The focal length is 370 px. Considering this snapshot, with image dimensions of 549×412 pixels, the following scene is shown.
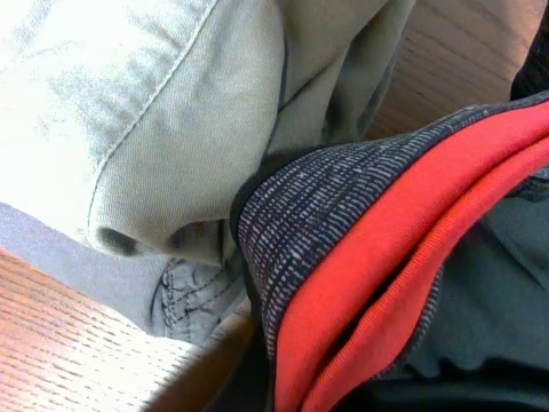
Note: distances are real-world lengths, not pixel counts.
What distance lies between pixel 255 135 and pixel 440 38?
146 millimetres

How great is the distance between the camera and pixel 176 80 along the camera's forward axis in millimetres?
101

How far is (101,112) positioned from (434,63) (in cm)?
16.7

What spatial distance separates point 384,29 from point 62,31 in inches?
3.89

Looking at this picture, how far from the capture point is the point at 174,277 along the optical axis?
0.147 m

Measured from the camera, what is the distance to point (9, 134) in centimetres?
10.2

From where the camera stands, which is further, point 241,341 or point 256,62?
point 241,341

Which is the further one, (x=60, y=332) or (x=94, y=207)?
(x=60, y=332)

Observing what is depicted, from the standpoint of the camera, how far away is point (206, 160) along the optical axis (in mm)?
99

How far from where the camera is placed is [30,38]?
4.30 inches

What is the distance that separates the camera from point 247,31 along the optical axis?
0.339 ft

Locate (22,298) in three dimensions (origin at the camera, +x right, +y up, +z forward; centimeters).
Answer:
(-11.3, -4.1, 17.2)

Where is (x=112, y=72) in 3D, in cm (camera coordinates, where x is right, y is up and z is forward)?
(-4.3, 3.5, 10.1)

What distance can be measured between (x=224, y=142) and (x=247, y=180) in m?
0.012

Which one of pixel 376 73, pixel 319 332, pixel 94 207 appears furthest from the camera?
pixel 376 73

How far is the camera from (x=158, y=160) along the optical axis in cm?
9.6

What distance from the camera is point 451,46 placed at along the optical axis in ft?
0.627
